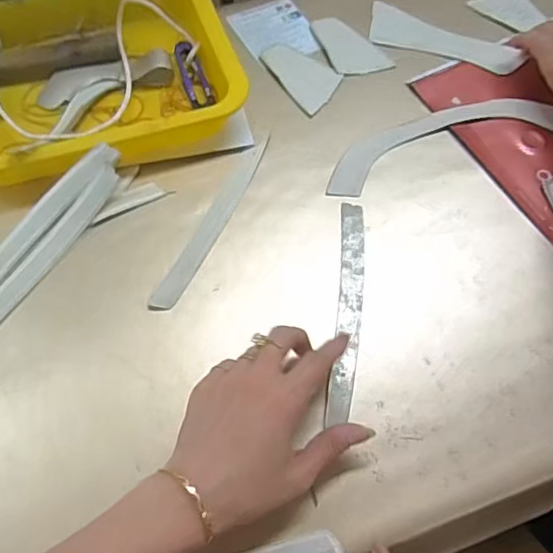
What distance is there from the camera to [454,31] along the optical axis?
574 millimetres

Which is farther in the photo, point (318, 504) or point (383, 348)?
point (383, 348)

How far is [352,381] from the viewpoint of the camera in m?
0.399

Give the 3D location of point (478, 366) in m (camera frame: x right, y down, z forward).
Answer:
(0.148, 0.066, 0.403)

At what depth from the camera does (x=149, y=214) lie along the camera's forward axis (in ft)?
1.518

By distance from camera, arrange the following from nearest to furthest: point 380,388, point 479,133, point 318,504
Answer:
1. point 318,504
2. point 380,388
3. point 479,133

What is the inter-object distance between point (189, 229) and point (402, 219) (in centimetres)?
17.6

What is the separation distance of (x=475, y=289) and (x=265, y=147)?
215mm

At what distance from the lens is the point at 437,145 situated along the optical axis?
501 millimetres

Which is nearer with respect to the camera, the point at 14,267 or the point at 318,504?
the point at 318,504

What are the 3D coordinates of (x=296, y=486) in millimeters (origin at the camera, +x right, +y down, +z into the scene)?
(12, 126, 332)

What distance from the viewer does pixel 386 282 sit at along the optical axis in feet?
1.429

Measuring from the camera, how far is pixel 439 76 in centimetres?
54.1

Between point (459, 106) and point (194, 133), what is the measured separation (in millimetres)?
246

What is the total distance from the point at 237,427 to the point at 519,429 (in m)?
0.202

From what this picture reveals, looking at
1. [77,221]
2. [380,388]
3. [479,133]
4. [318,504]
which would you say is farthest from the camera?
[479,133]

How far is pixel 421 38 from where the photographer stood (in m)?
0.565

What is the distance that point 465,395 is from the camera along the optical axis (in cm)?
39.4

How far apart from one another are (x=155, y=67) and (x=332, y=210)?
214 millimetres

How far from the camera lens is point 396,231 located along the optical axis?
45.9 centimetres

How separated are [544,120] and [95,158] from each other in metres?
0.400

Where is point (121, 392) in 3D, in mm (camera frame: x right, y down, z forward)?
(-110, 83, 395)

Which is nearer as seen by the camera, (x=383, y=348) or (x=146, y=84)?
(x=383, y=348)
